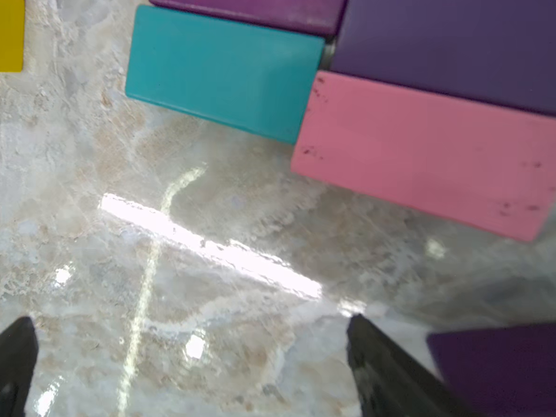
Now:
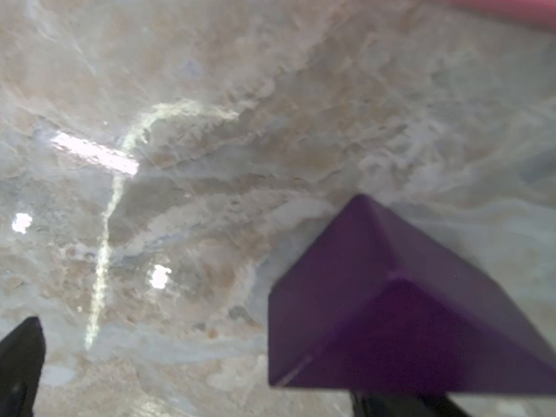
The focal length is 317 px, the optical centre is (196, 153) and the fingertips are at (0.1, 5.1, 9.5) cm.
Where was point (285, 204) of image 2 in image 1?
[305, 302]
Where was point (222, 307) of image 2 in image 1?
[257, 383]
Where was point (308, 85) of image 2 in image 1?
[317, 219]
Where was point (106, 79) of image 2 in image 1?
[176, 203]
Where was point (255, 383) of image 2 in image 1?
out of view
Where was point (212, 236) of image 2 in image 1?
[249, 322]
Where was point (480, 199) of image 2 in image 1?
[456, 314]
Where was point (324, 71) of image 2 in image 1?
[328, 211]
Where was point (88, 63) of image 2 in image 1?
[164, 191]
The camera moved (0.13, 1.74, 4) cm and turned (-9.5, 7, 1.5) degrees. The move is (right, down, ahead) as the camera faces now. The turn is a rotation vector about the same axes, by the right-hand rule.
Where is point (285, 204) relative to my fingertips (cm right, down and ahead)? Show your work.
Match in image 1: (305, 302)
Lens distortion: small, but non-square pixels can throw off triangulation
Depth by eye ≈ 9.0 cm
Right of the camera = (x - centre x) × depth / focal length = (285 - 196) × 9.0 / 317 = 2.5 cm
Down from the camera = (y - centre y) × depth / focal length = (204 - 153) × 9.0 / 317 = 1.4 cm
Offset = (right, down, depth) - fingertips = (2.5, 1.4, 9.0) - (0.1, 5.1, 9.5) = (2.4, -3.7, -0.5) cm
Between the fingers? no
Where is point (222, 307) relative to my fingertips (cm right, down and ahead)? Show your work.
Match in image 1: (257, 383)
Lens distortion: small
Corrected for the turn = (257, 383) rotated by (9.5, -7, -1.5) degrees = (218, 307)
Parallax in x = 218 - 222 = -4 px, too small to triangulate
Depth by eye ≈ 10.8 cm
Right of the camera ≈ 0.9 cm
Down from the camera ≈ 4.9 cm
Offset = (right, down, depth) - fingertips = (0.9, 4.9, 10.8) - (0.1, 5.1, 9.5) = (0.8, -0.2, 1.3) cm
Between the fingers? maybe
